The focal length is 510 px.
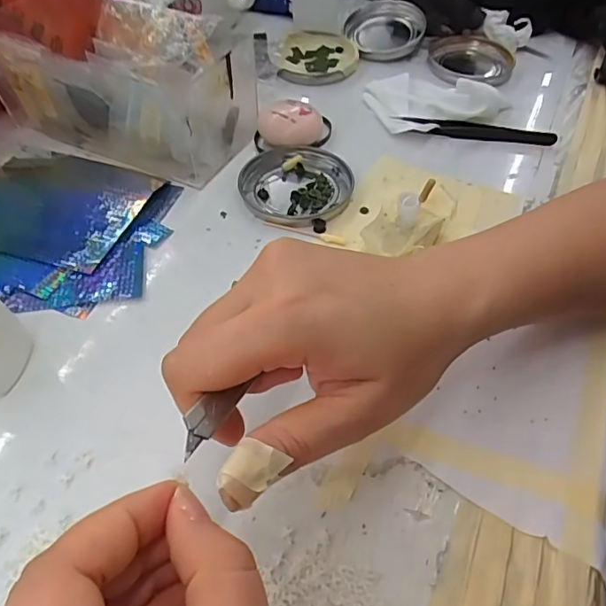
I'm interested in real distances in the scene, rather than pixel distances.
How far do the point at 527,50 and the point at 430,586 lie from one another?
0.505 m

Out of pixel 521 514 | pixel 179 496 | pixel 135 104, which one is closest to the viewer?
pixel 179 496

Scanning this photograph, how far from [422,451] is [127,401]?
0.498ft

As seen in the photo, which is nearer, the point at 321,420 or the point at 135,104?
the point at 321,420

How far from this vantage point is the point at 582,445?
0.794 feet

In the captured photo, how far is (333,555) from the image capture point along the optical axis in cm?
21.4

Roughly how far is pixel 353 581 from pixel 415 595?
2.7cm

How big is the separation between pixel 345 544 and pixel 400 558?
2.5 cm

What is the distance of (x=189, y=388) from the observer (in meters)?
0.172

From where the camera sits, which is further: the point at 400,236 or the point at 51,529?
the point at 400,236

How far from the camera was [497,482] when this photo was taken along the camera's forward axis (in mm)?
231

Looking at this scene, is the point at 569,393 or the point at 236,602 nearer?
the point at 236,602

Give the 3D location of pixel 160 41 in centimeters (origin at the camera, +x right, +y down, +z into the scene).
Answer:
(-10.1, -18.8, 39.7)

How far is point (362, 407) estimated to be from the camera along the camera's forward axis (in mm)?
176

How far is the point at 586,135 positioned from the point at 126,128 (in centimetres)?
35.1

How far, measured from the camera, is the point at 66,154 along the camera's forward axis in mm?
408

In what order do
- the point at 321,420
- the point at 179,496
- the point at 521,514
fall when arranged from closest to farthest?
the point at 179,496, the point at 321,420, the point at 521,514

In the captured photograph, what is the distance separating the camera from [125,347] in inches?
11.30

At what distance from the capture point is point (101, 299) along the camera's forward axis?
0.312m

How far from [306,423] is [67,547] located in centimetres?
7.7

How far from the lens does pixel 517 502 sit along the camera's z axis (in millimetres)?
223

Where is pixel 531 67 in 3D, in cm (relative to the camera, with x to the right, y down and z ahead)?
(22.0, -22.4, 49.3)

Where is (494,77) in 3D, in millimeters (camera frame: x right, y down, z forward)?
(177, -205, 473)
